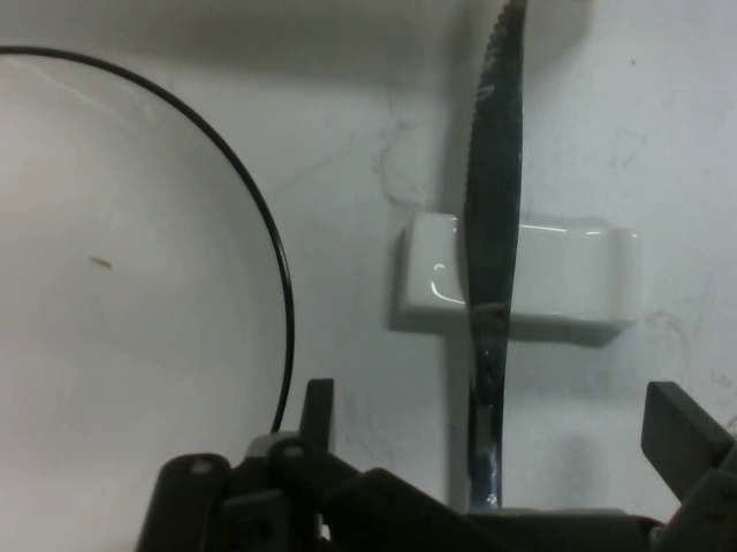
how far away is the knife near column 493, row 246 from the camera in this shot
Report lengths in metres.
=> 0.211
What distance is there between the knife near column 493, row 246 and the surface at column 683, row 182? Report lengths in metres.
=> 0.074
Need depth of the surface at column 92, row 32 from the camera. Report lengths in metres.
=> 0.243
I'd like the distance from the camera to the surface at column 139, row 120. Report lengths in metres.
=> 0.231
